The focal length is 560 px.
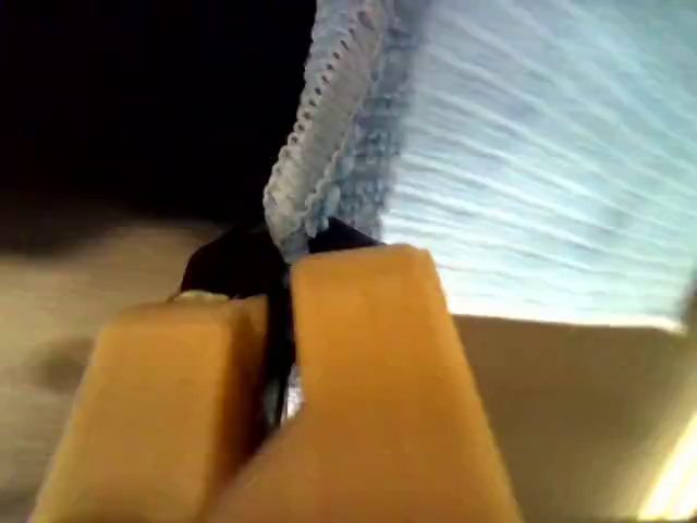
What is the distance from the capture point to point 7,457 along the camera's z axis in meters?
0.190
